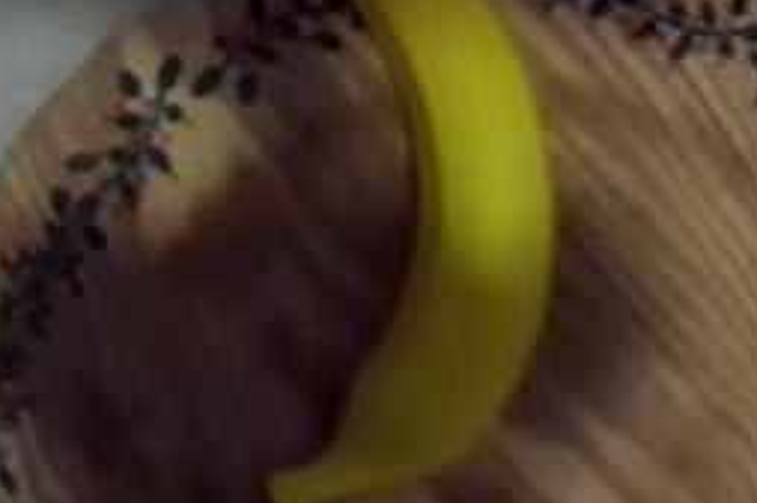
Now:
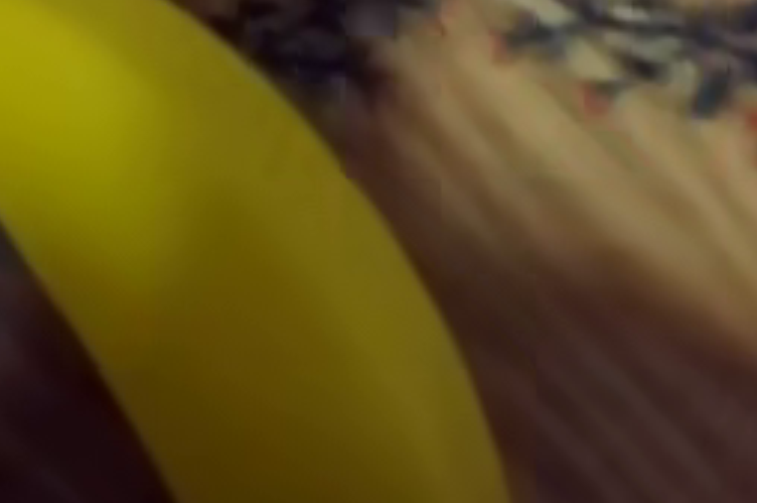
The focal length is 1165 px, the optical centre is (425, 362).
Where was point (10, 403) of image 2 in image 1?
[260, 136]
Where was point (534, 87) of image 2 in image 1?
[518, 1]
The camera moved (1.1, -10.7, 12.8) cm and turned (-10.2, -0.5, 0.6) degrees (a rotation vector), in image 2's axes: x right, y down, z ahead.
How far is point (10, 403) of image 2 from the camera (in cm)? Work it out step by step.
In image 1: (260, 136)
Lens distortion: too large to triangulate
Estimated depth ≈ 13.4 cm
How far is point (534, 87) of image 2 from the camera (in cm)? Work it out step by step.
In image 1: (518, 1)
Lens distortion: too large to triangulate
Estimated depth ≈ 13.2 cm
